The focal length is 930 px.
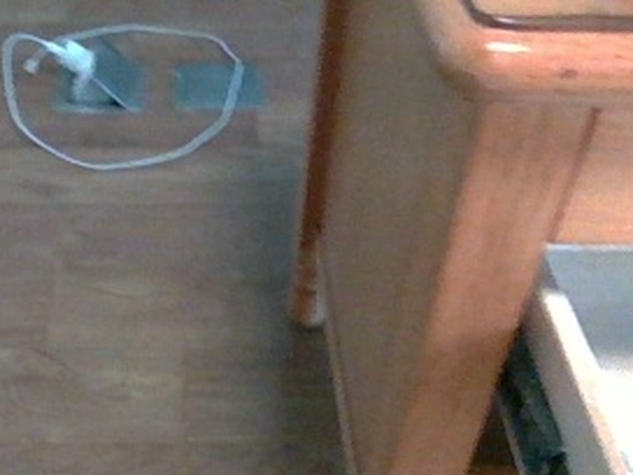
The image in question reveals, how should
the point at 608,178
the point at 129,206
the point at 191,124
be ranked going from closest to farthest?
1. the point at 608,178
2. the point at 129,206
3. the point at 191,124

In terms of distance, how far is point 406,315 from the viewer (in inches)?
16.86

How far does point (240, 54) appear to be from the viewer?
136.5cm

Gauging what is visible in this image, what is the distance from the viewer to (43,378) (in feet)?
2.788

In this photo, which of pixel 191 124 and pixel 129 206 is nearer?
pixel 129 206

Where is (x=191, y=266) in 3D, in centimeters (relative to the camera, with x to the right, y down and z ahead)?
(-13.5, 3.1, 99.2)

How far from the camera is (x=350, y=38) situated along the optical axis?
649mm

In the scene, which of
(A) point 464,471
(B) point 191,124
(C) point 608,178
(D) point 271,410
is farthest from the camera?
(B) point 191,124

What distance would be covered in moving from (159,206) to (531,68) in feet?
2.648

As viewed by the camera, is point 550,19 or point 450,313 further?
point 450,313

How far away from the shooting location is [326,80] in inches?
28.69

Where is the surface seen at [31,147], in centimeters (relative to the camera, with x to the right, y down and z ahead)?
(-36.0, -11.4, 114.2)

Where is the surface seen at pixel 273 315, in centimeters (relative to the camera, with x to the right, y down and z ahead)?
(-4.5, 7.9, 94.4)

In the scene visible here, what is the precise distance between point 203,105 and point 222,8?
294 millimetres

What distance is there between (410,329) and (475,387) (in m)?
0.037

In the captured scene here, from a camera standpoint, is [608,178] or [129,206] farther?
[129,206]

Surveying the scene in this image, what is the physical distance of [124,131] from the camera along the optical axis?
1.186 meters

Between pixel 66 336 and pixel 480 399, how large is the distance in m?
0.568

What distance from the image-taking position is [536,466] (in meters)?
0.385

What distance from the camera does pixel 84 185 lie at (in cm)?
108.9

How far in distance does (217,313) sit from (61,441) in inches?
8.56

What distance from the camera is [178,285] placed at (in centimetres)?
96.6

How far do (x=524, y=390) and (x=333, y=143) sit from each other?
37.7 cm
